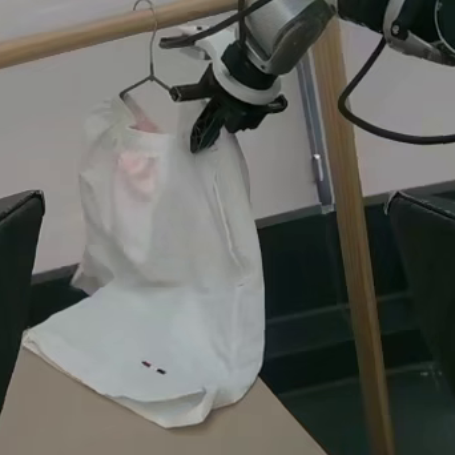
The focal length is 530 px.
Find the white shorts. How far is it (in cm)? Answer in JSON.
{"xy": [162, 262], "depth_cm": 60.6}
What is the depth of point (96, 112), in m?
0.654
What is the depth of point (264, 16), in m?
0.439
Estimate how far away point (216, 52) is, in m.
0.488
